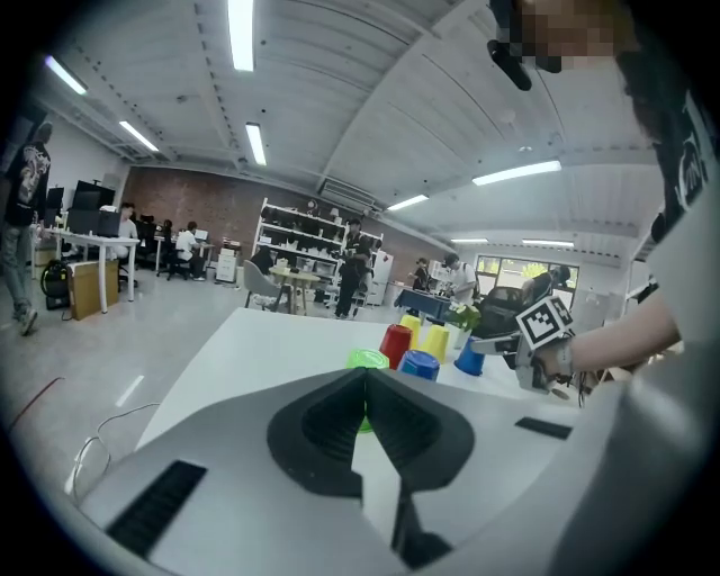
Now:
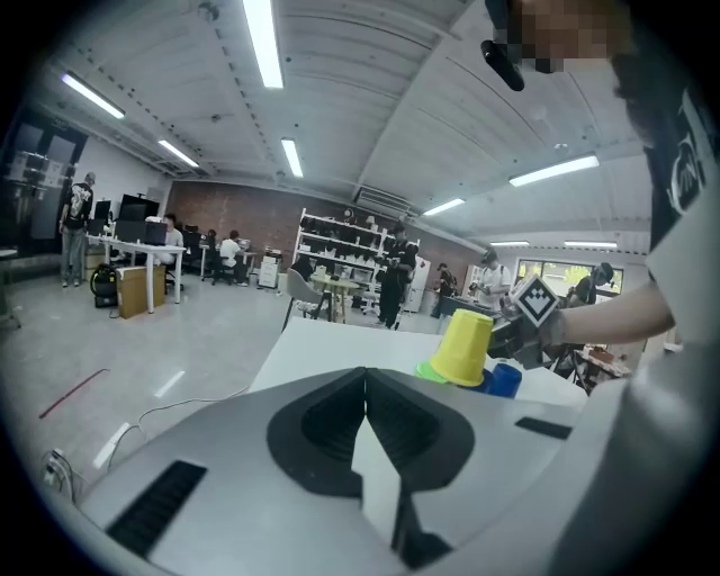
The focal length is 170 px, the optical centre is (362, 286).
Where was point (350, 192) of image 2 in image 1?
[314, 184]
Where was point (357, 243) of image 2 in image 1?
[320, 236]
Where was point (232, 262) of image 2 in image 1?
[188, 255]
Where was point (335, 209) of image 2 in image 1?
[298, 200]
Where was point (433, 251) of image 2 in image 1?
[396, 245]
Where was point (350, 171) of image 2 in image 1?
[316, 162]
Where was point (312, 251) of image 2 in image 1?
[272, 243]
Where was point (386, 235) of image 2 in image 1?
[349, 228]
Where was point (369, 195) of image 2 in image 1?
[334, 187]
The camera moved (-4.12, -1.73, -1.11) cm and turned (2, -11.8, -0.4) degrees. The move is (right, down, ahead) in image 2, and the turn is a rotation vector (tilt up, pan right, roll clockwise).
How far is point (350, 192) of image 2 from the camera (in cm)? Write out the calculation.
In image 1: (314, 184)
Lens distortion: too large to triangulate
Estimated depth ≈ 416.5 cm
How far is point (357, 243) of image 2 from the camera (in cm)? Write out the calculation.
In image 1: (320, 236)
Lens distortion: small
With the camera's turn undone = (320, 236) rotated by (-2, 11.8, 0.4) degrees = (356, 244)
Shift in x = 356 − 357 = -1 px, too small to triangulate
Estimated depth ≈ 397.9 cm
